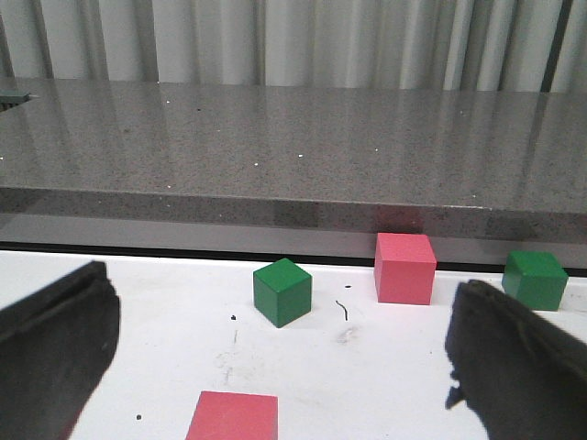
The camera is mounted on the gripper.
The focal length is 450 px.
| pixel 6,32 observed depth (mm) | 1152 |
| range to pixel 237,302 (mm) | 526 |
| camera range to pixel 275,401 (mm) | 334 |
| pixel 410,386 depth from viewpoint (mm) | 421 |
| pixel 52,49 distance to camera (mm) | 1162 |
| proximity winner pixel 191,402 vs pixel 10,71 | pixel 191,402 |
